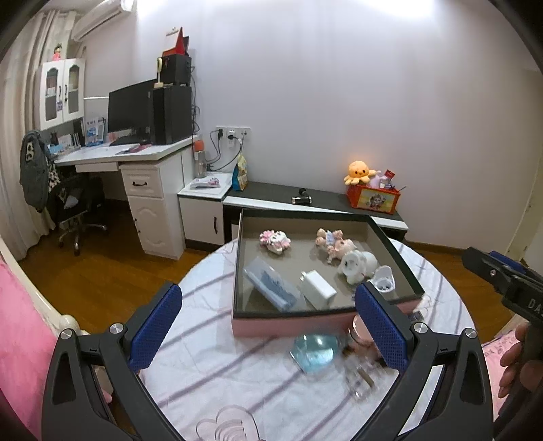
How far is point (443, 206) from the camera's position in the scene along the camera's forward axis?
1327 millimetres

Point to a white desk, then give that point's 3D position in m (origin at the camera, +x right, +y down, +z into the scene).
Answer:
(136, 156), at (-0.700, -0.359, 0.933)

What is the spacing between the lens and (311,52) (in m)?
0.969

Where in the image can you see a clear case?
[273, 283]

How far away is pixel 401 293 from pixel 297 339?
7.82 inches

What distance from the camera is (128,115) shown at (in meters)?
1.163

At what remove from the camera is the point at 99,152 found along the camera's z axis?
1079mm

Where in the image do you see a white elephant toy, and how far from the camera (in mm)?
[357, 265], 301 mm

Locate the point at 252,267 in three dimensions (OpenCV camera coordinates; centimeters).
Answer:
(-1.8, 5.8, 27.0)

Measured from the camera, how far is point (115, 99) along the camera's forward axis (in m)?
1.095

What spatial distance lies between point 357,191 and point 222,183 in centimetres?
86.7

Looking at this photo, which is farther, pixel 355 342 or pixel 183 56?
pixel 183 56

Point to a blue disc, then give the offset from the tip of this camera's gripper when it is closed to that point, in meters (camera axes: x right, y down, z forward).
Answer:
[316,350], offset (0.062, 0.125, 0.091)

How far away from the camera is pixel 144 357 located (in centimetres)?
6.1

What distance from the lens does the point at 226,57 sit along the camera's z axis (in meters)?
1.047

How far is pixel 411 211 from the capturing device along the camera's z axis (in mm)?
1412

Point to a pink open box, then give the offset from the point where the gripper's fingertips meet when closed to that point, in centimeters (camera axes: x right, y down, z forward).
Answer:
[295,325], offset (3.5, 8.8, 9.8)

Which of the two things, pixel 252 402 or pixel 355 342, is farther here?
pixel 355 342

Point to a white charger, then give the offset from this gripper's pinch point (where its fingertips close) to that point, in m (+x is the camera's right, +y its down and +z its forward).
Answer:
[317, 288], offset (0.069, 0.053, 0.138)

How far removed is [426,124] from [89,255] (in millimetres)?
2741

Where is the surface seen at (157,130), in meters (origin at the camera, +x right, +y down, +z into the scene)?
(-0.647, -0.550, 1.041)

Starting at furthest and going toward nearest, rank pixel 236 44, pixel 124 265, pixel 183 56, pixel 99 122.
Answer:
pixel 99 122, pixel 124 265, pixel 236 44, pixel 183 56

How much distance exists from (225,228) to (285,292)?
108.8 centimetres
